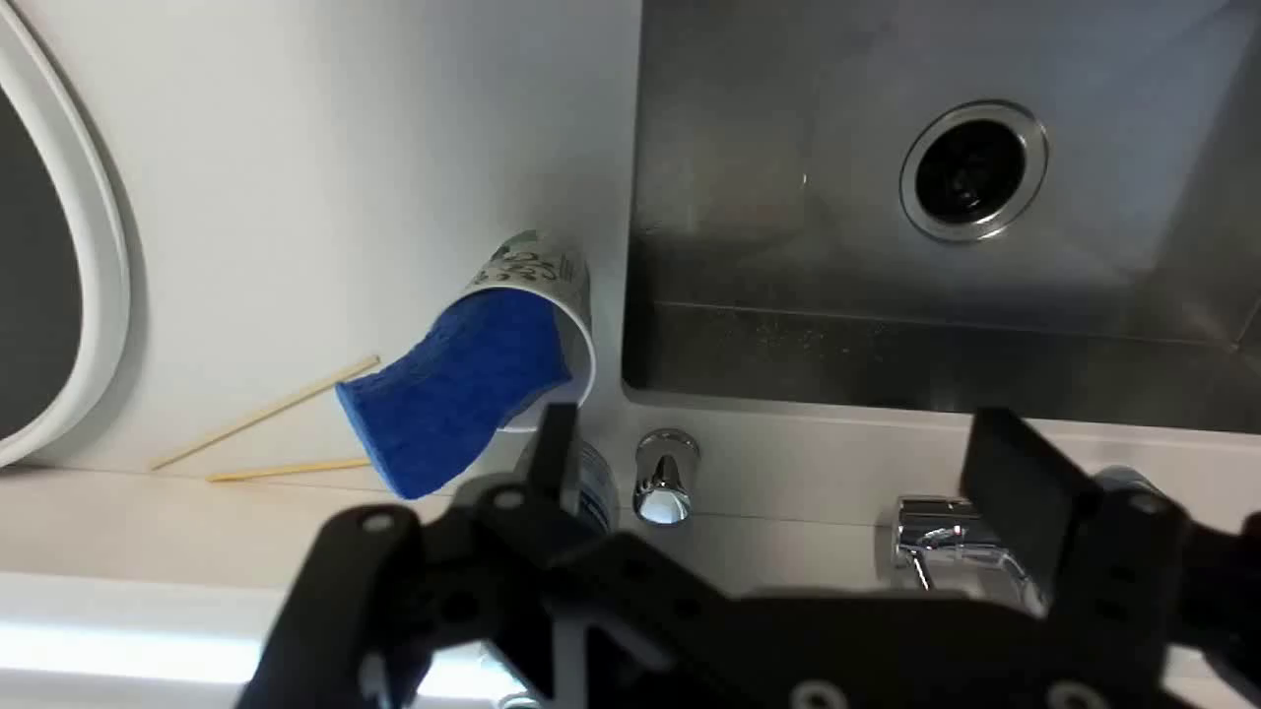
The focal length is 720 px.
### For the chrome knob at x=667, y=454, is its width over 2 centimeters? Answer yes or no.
Yes.

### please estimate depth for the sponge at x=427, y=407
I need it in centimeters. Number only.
33.9

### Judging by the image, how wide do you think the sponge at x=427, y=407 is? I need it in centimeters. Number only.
6.1

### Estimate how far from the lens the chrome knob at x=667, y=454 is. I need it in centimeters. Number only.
50.8

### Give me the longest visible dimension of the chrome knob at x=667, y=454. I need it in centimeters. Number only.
7.0

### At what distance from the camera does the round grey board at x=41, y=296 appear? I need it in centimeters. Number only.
45.6

